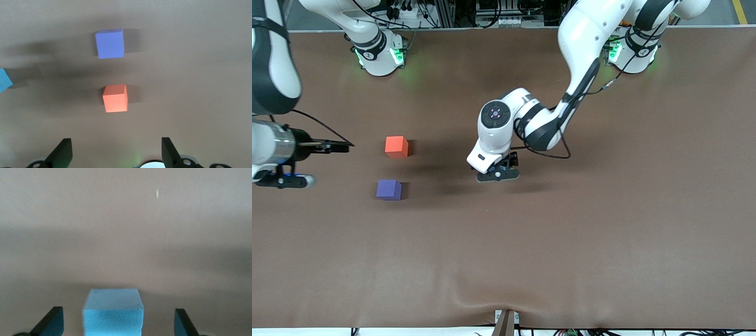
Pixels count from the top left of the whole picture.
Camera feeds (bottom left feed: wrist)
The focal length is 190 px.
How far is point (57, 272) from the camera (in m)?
0.23
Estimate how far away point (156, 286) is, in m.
0.24
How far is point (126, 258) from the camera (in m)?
0.23
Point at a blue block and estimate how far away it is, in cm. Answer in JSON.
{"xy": [113, 329], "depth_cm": 18.1}
